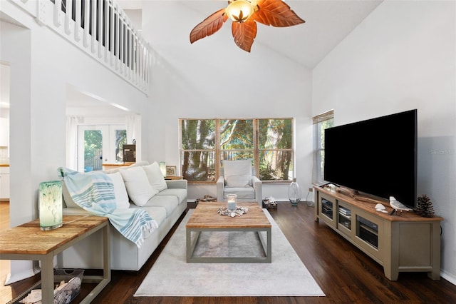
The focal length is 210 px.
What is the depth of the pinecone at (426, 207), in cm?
197.3
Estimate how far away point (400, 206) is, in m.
2.123
